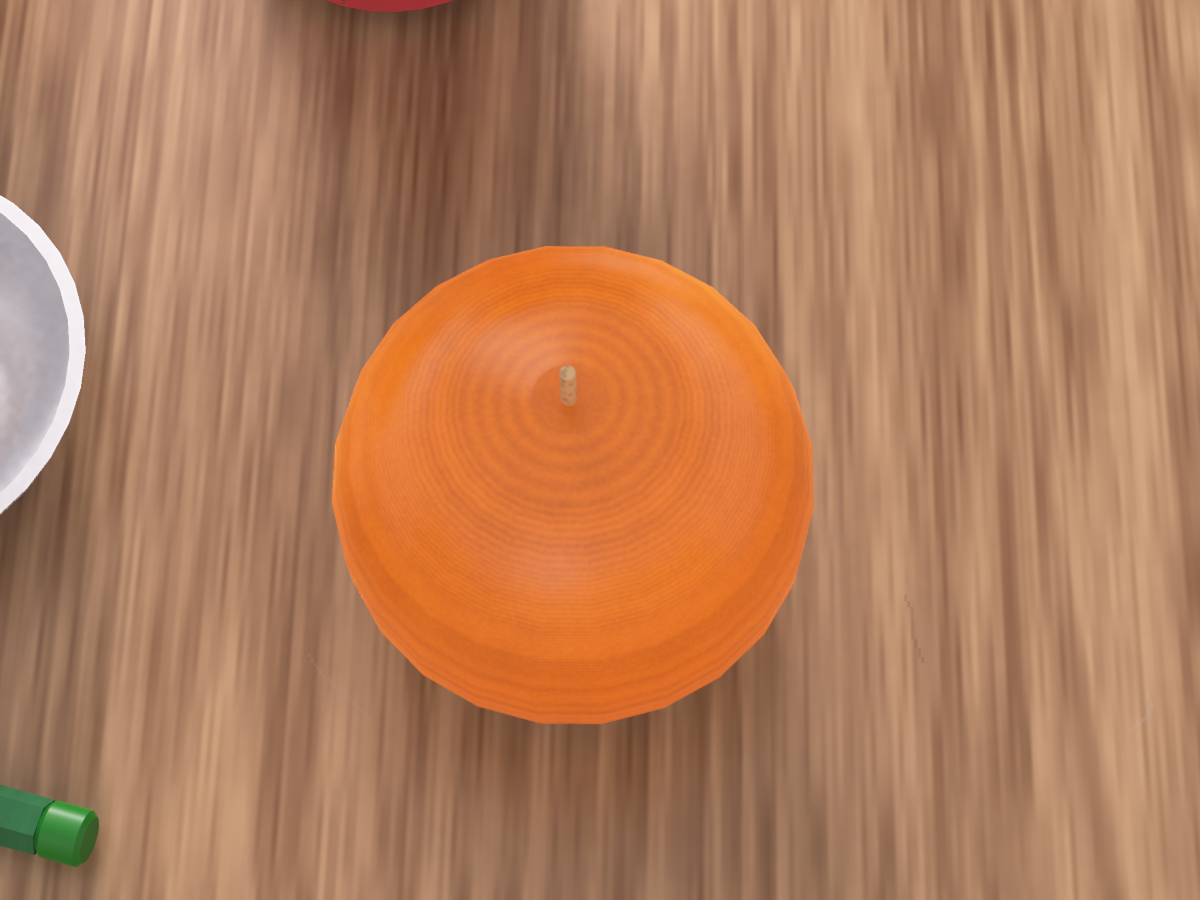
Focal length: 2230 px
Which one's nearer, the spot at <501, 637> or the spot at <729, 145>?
The spot at <501, 637>.

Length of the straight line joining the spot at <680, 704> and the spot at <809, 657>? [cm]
2.6 centimeters.

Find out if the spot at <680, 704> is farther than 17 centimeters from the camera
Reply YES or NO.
YES.

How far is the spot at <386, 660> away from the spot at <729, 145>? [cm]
12.9 centimeters.

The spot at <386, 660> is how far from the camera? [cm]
42.1 centimeters.

